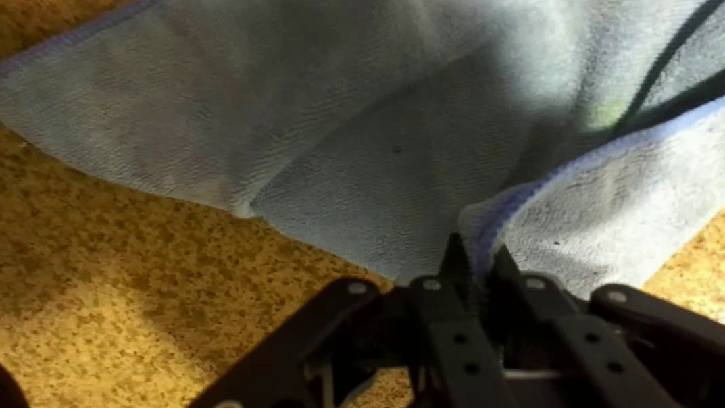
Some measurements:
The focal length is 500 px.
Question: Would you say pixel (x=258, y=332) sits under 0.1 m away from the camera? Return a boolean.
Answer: false

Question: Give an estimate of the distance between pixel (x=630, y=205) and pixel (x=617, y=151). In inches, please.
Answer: approximately 0.9 in

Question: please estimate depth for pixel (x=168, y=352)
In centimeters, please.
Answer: approximately 30.1 cm

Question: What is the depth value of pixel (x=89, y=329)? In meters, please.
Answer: approximately 0.302 m

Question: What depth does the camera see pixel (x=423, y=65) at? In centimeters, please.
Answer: approximately 21.4 cm

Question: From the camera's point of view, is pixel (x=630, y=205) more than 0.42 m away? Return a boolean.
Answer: false

